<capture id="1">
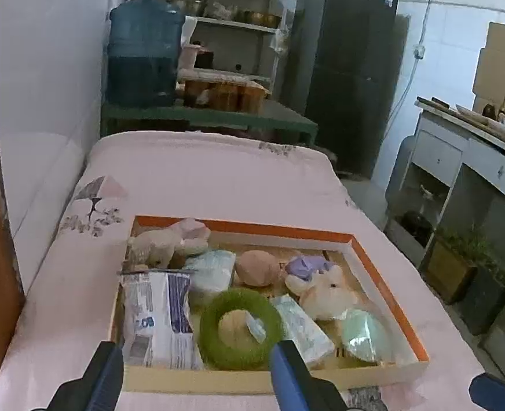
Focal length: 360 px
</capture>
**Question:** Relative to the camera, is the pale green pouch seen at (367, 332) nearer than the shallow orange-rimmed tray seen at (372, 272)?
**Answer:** yes

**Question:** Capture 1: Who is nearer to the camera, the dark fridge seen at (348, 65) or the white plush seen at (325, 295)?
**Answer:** the white plush

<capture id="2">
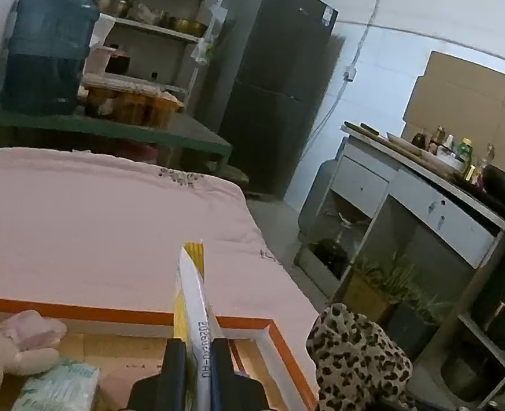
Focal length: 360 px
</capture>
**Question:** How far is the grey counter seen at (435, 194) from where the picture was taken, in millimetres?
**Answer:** approx. 1190 millimeters

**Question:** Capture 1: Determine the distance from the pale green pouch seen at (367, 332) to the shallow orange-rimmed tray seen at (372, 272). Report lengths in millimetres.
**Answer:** approx. 133 millimeters

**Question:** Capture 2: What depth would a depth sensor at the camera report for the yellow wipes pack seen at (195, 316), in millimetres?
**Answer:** approx. 115 millimeters

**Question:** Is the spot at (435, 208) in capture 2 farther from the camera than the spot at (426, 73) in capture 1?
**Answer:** no

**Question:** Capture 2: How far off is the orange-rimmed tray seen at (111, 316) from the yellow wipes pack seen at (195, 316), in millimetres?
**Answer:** approx. 201 millimeters

